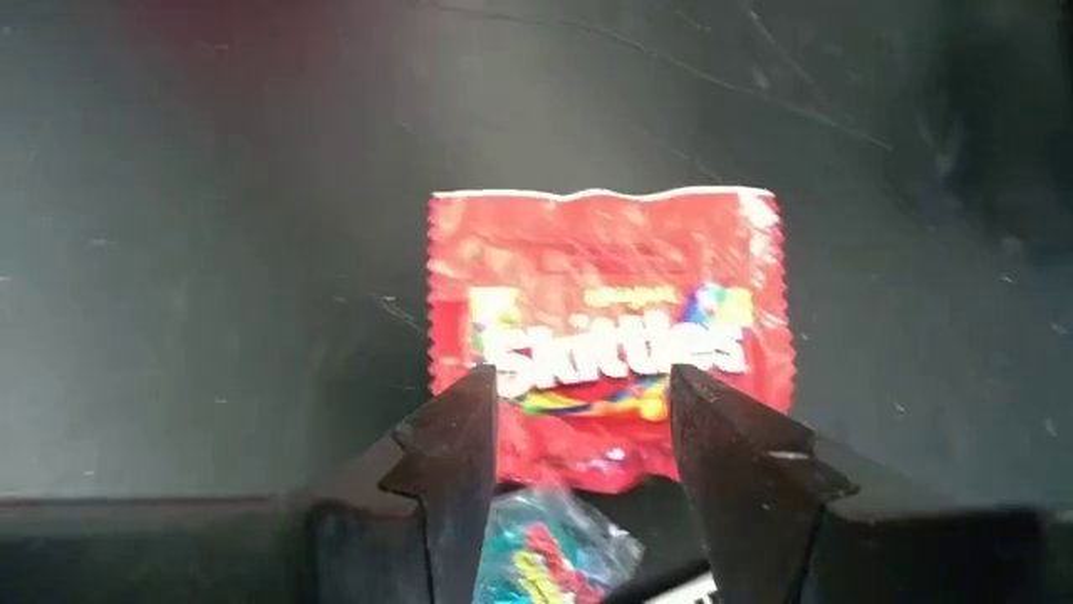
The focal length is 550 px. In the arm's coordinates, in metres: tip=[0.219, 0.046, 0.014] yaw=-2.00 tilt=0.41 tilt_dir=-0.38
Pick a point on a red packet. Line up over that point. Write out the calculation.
Red packet: at (579, 395)
Spot straight below the gripper: (584, 384)
Offset right in the picture: about -0.002 m
Offset up in the picture: about -0.002 m
Picture right, in the arm's axes = (cos(yaw), sin(yaw)) = (cos(-2.00), sin(-2.00)) = (-0.416, -0.909)
Picture up, in the arm's axes = (-sin(yaw), cos(yaw)) = (0.909, -0.416)
Move = offset right * picture right + offset up * picture up = -0.002 * (-0.416, -0.909) + (-0.002) * (0.909, -0.416) = (-0.001, 0.003) m
New position = tip + move = (0.219, 0.046) + (-0.001, 0.003) = (0.218, 0.049) m
Distance to move = sqrt((-0.001)^2 + 0.003^2) = 0.003 m
Lined up already (within 0.02 m)? 0.003 < 0.02, so yes
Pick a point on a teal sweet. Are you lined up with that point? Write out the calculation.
Teal sweet: at (544, 554)
Spot straight below the gripper: (584, 384)
Offset right in the picture: about -0.010 m
Offset up in the picture: about -0.040 m
Picture right, in the arm's axes = (cos(yaw), sin(yaw)) = (cos(-2.00), sin(-2.00)) = (-0.416, -0.909)
Picture up, in the arm's axes = (-sin(yaw), cos(yaw)) = (0.909, -0.416)
Move = offset right * picture right + offset up * picture up = -0.010 * (-0.416, -0.909) + (-0.040) * (0.909, -0.416) = (-0.032, 0.026) m
New position = tip + move = (0.219, 0.046) + (-0.032, 0.026) = (0.187, 0.072) m
Distance to move = sqrt((-0.032)^2 + 0.026^2) = 0.041 m
Lined up (within 0.02 m)? 0.041 >= 0.02, so no
